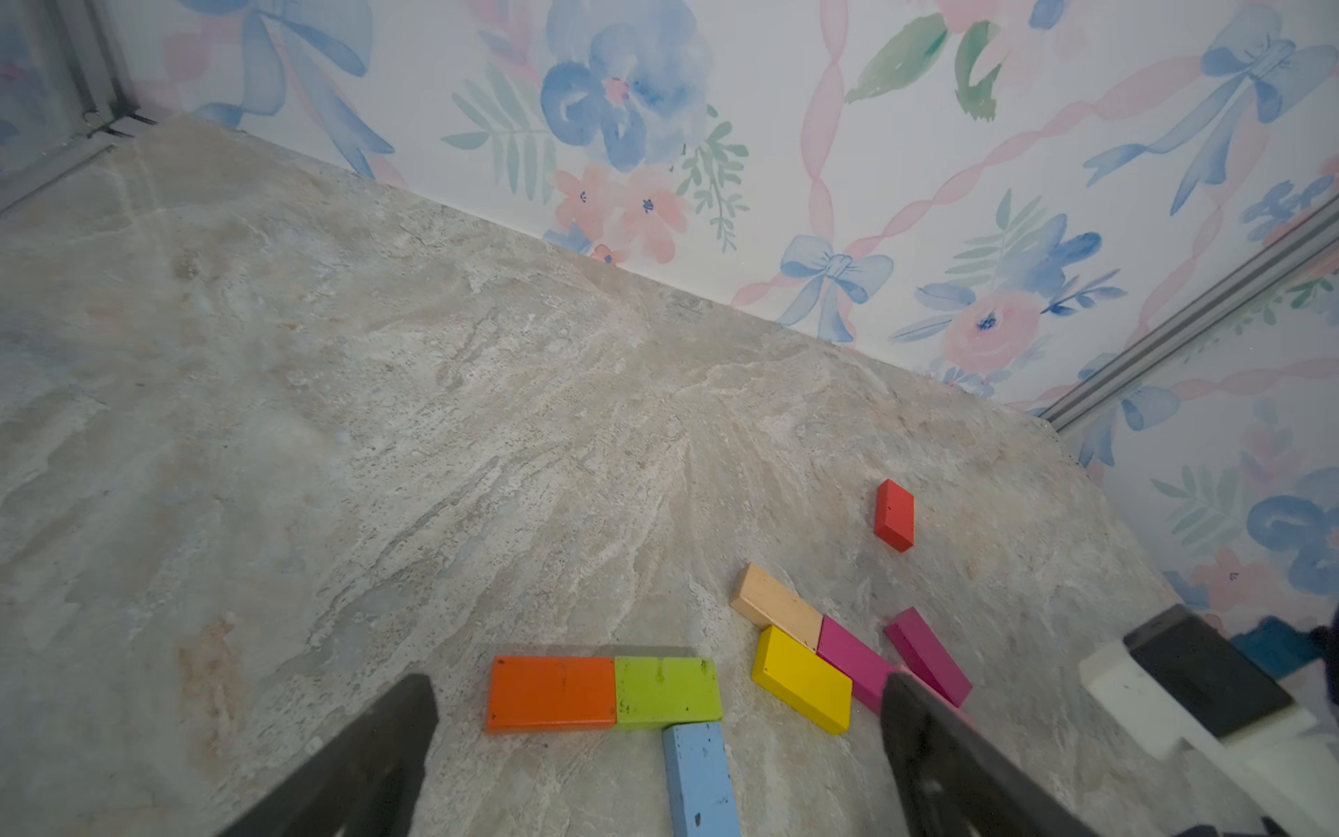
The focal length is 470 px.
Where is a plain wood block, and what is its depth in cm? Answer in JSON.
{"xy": [764, 600], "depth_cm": 30.1}
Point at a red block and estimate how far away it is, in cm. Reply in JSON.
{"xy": [895, 513], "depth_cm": 40.8}
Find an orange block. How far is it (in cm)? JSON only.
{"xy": [551, 692], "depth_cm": 22.2}
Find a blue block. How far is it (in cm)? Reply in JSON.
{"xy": [704, 789], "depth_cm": 22.4}
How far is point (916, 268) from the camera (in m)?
0.559
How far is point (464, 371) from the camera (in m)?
0.334
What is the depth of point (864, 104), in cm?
44.3
